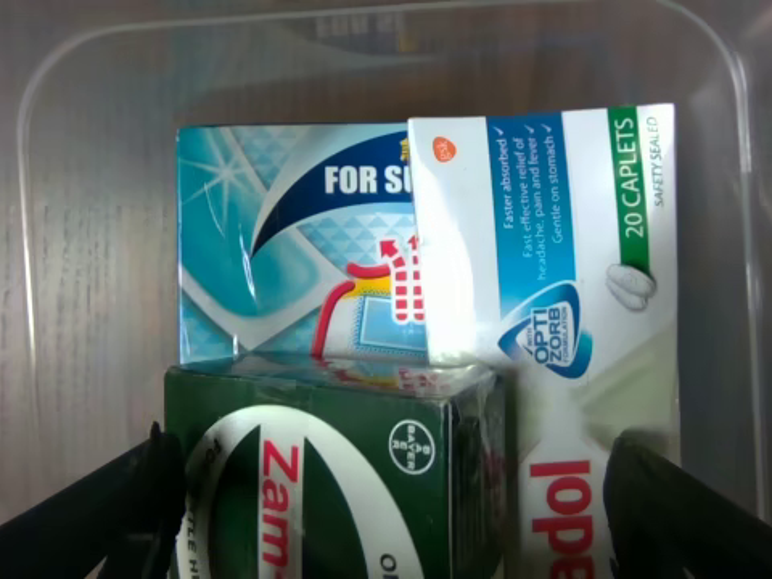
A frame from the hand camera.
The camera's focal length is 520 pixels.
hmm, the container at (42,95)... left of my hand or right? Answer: Left
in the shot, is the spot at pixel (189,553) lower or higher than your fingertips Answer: Lower
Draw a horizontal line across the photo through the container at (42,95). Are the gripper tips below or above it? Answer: Below
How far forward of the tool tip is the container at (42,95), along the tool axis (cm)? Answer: 9 centimetres
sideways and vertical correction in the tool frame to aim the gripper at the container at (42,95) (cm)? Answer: Left by 10 centimetres and up by 6 centimetres
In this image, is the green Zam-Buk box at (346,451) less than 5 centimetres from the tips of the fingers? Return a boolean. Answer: True
